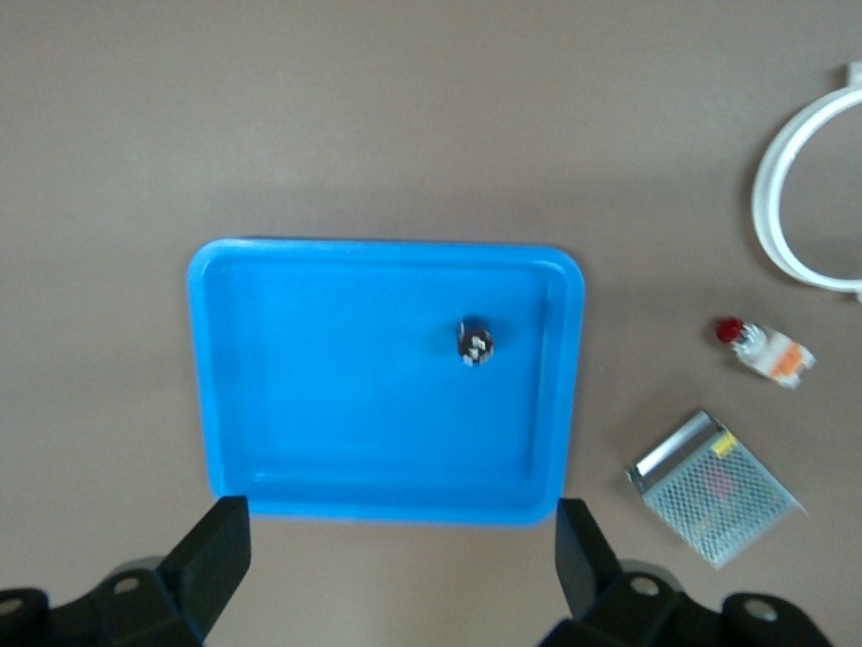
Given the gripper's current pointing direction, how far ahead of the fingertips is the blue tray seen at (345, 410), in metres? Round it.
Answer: 0.32 m
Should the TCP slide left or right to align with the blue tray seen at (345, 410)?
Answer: left
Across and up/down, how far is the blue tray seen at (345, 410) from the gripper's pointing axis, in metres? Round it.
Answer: 0.07 m to the left, then 0.04 m down
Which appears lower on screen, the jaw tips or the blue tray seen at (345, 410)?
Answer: the jaw tips
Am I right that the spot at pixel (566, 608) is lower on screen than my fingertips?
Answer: yes
